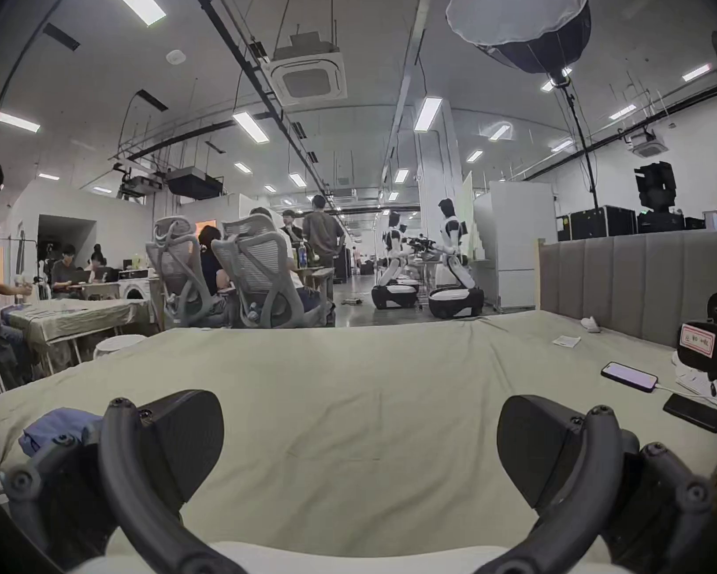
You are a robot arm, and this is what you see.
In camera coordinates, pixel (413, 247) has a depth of 349.1 centimetres.
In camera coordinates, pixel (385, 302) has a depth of 385.8 centimetres.
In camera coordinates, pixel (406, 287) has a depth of 395.5 centimetres.
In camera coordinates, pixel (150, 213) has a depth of 534.3 centimetres.
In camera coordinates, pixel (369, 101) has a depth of 492.6 centimetres.
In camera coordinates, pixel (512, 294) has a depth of 293.9 centimetres.
